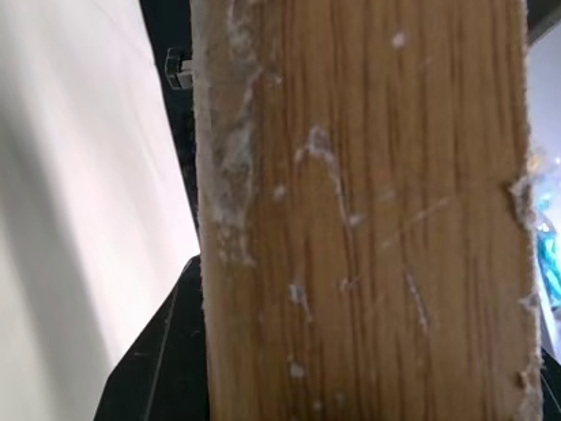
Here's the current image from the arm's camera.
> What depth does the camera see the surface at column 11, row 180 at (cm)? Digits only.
26.0
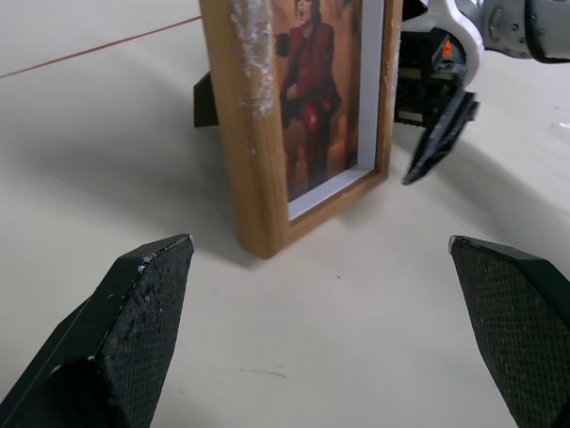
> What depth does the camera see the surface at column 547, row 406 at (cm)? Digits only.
6.3
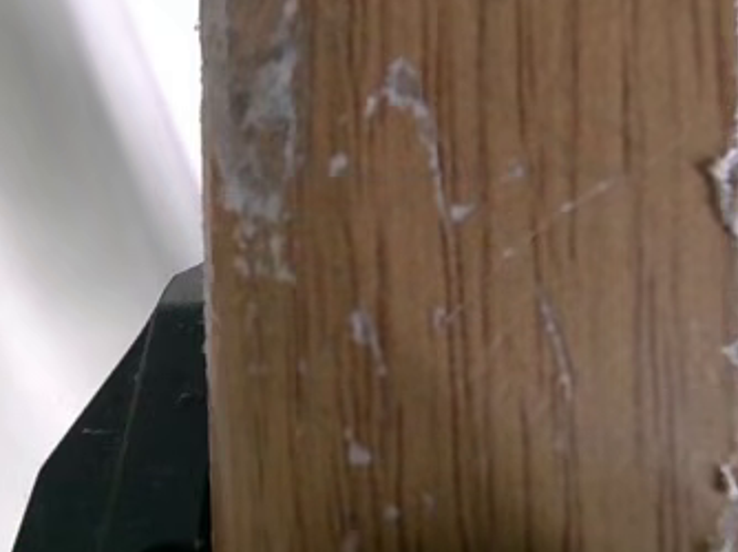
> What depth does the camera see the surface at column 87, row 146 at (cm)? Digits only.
23.9
